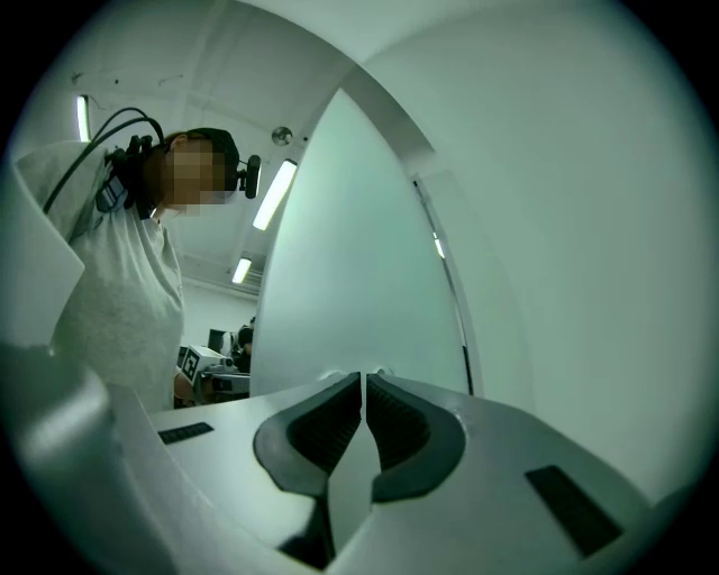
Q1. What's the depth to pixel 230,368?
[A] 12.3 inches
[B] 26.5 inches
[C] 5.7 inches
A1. [A]

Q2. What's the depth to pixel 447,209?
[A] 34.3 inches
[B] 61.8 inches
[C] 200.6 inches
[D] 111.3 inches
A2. [A]

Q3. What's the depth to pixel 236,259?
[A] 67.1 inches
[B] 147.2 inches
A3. [B]

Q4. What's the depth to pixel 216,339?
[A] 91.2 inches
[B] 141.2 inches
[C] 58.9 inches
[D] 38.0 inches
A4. [B]

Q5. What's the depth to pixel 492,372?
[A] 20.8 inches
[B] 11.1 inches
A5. [A]

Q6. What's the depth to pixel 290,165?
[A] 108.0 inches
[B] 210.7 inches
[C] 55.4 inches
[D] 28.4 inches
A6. [C]

